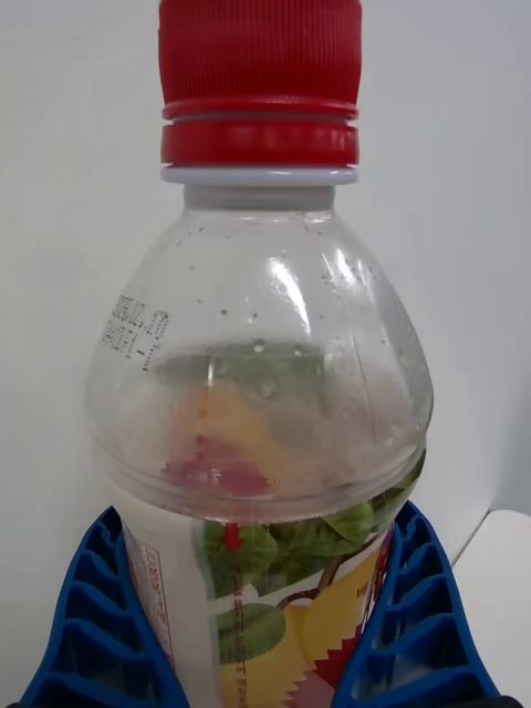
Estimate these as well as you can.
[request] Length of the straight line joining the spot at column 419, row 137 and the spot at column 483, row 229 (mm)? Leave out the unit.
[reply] 144
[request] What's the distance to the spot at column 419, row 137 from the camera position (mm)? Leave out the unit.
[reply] 299
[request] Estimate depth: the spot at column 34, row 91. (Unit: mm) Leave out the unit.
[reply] 144
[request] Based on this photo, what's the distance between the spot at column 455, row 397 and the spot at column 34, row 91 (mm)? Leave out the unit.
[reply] 428
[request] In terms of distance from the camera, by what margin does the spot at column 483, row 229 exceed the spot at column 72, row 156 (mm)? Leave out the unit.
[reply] 250
